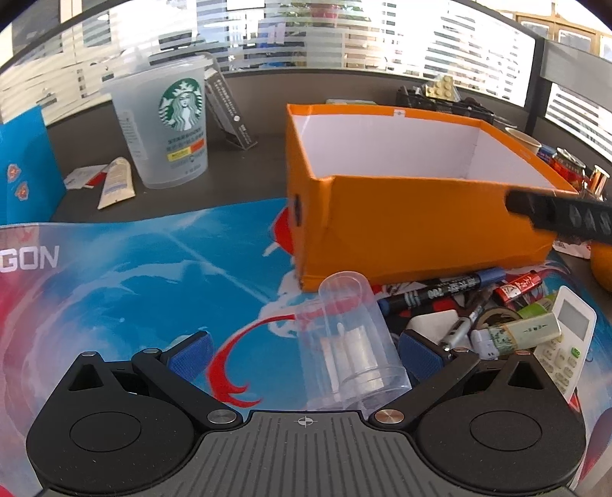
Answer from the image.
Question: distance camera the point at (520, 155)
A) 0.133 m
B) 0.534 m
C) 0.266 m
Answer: C

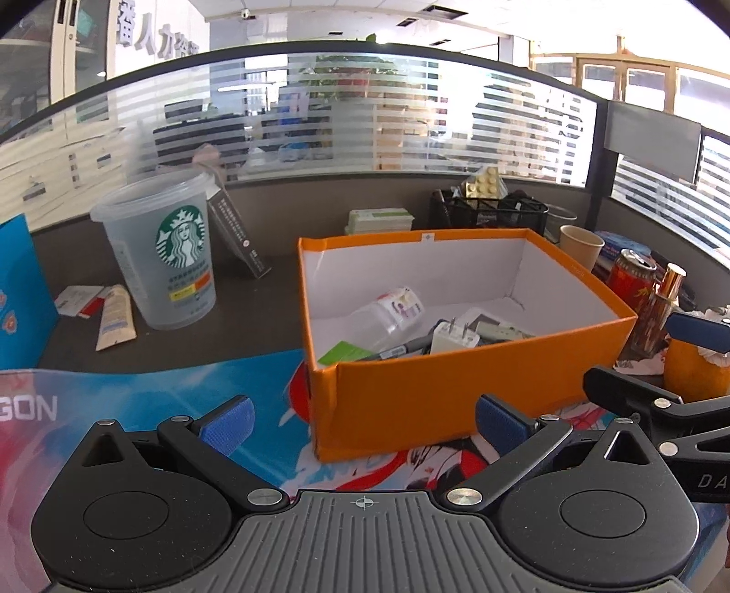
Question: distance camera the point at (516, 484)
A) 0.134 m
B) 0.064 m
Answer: B

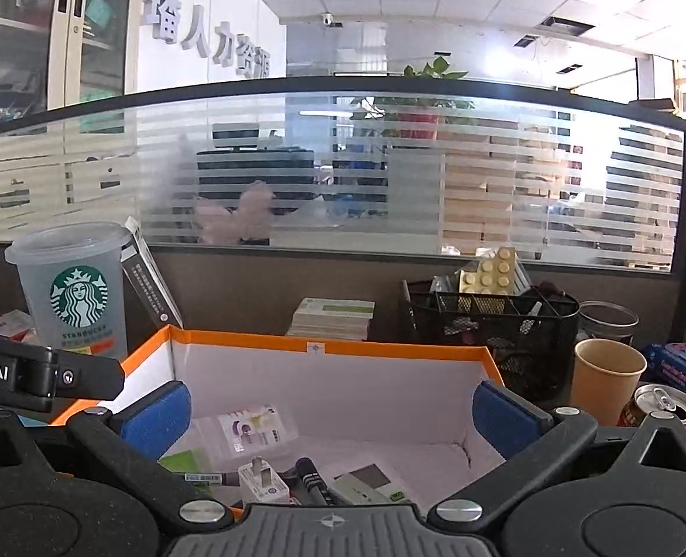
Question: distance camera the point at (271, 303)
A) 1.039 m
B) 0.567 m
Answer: B

